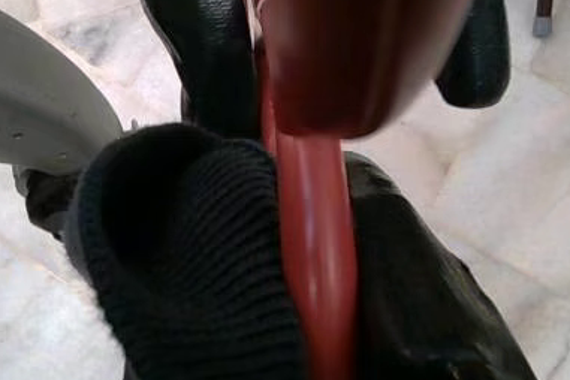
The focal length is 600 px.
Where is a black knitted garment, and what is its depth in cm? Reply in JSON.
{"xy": [174, 216], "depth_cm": 6.7}
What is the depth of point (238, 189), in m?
0.07
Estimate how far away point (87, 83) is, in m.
0.40
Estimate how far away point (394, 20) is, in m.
0.07
